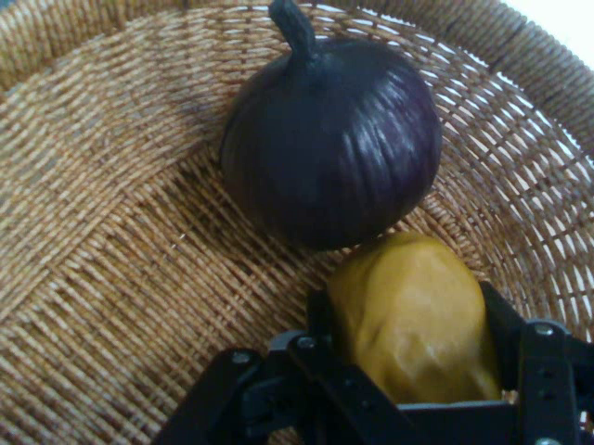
Along the camera's viewing axis, the spot at (x=58, y=95) is 19.8 centimetres out.
The spot at (x=120, y=61) has a depth from the camera of 20.7 centimetres.
The spot at (x=208, y=94) appears at a camera distance of 23.5 centimetres.
The image puts the spot at (x=78, y=381) at a depth of 20.2 centimetres.
In this image, the depth of the spot at (x=344, y=166) is roughly 17.6 centimetres.
Looking through the camera, the spot at (x=499, y=118) is about 22.8 centimetres away.
The scene depth at the spot at (x=283, y=365) is 13.6 centimetres.
Straight-line distance, the spot at (x=499, y=118) to the spot at (x=344, y=166): 8.8 centimetres.
